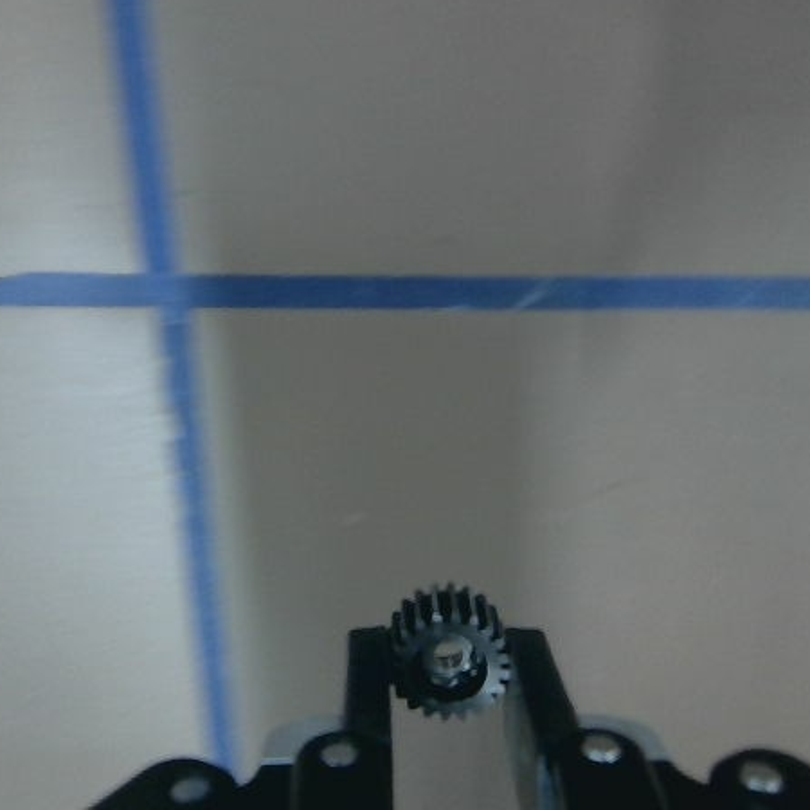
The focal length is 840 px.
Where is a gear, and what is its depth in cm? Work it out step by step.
Position in the image: (454, 666)
Endpoints: (443, 588), (457, 715)
Size in pixels = sqrt((457 - 443)^2 + (715 - 588)^2) = 128 px
Real size: about 2.2 cm
Depth = focal length * real size / size in pixels = 840 * 2.2 / 128 = 14.4 cm
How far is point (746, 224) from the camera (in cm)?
22.5
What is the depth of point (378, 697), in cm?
12.8
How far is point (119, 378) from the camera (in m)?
0.241
